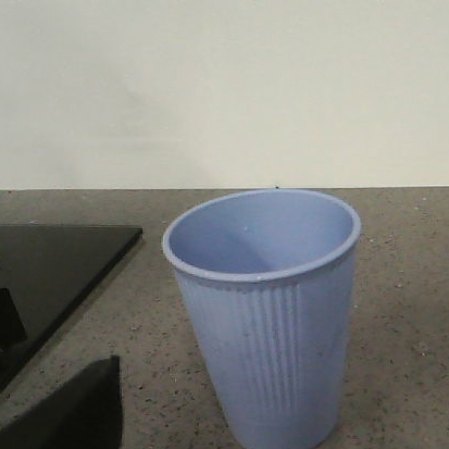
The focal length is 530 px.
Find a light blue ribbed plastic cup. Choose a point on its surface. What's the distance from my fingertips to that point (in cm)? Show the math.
Where the fingertips would meet: at (297, 394), depth ≈ 11.7 cm
Light blue ribbed plastic cup: at (262, 258), depth ≈ 26.7 cm
Ahead = object depth - fingertip depth = 26.7 - 11.7 = 15.0 cm
Right of the fingertips ≈ -1.7 cm
Down from the fingertips ≈ -2.8 cm
Distance = sqrt(ahead^2 + right^2 + down^2) = sqrt(15.0^2 + (-1.7)^2 + (-2.8)^2) = 15.4 cm
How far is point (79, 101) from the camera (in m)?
0.535
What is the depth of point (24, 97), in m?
0.542
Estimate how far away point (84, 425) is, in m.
0.095
